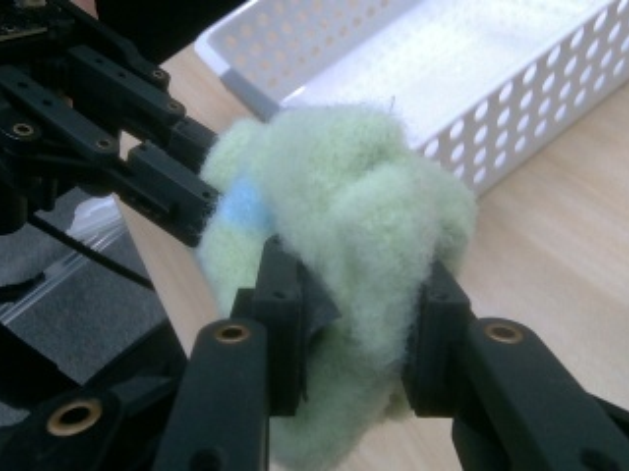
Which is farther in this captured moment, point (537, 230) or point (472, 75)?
point (472, 75)

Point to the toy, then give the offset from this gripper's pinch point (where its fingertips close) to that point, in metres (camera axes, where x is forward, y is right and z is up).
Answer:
[348, 218], offset (-0.033, 0.001, 0.010)

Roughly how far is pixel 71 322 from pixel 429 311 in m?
1.348

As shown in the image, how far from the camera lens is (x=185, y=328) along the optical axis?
26.9 cm

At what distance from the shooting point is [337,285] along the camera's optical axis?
3.33 inches

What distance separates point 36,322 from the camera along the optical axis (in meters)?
1.237

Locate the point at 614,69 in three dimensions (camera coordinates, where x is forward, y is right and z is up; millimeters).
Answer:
(240, 166, 92)

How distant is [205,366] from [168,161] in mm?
98

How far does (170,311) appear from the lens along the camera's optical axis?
0.281 meters

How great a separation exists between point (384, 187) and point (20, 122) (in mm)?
115

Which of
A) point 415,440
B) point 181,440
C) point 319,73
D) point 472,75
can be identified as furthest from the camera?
point 319,73

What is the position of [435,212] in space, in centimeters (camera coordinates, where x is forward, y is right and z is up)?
(8.6, 2.4, 0.5)

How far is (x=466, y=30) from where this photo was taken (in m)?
0.339

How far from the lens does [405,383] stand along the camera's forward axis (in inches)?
3.25

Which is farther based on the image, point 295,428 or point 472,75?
point 472,75

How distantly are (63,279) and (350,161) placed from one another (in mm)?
1463

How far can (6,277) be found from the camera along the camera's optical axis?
1.406m

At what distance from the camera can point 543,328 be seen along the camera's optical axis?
202 millimetres
